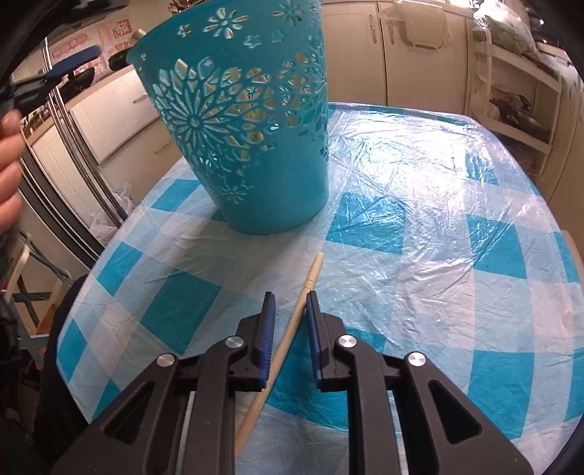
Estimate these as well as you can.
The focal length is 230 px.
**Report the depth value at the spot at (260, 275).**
0.149m

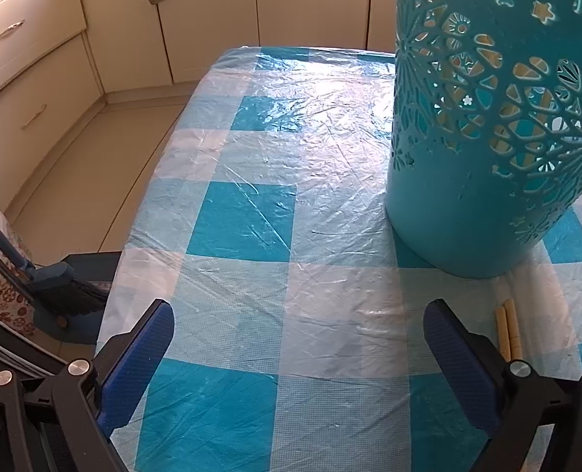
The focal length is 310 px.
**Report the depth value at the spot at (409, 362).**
0.121m

